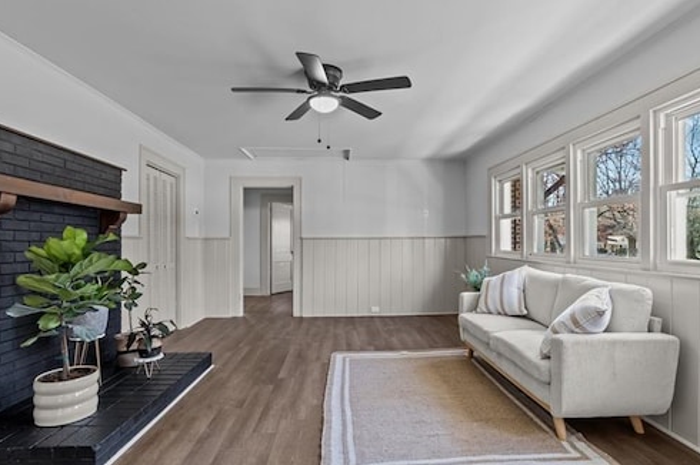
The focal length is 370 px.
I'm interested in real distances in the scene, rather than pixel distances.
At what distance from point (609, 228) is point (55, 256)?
383 centimetres

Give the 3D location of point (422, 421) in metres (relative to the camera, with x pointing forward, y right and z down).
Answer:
(2.33, 0.46, 1.21)

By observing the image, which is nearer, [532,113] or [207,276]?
[532,113]

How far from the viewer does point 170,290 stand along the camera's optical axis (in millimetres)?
4775

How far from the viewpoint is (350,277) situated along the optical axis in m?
5.86

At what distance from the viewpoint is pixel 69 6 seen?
210 cm

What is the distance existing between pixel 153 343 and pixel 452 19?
10.2ft

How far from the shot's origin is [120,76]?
296 centimetres

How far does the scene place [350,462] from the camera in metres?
1.90

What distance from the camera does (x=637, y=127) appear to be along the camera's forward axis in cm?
258

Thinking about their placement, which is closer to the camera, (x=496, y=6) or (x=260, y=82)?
(x=496, y=6)

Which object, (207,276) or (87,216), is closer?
(87,216)

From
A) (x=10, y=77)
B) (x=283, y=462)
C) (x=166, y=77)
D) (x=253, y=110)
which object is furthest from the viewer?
(x=253, y=110)

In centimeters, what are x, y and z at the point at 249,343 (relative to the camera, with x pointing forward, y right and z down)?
(427, -114, 127)

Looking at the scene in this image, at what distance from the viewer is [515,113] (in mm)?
3794

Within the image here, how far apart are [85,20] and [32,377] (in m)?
2.26

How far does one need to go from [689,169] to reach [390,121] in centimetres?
255

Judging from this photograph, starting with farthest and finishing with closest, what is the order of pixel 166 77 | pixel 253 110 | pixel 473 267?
pixel 473 267, pixel 253 110, pixel 166 77

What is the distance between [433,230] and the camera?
5964mm

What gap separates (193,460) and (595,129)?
3.57 meters

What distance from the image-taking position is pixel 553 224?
3821 mm

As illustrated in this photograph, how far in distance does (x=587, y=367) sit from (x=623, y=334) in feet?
1.01

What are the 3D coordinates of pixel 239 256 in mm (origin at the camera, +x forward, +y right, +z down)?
(5756, -1679, 372)
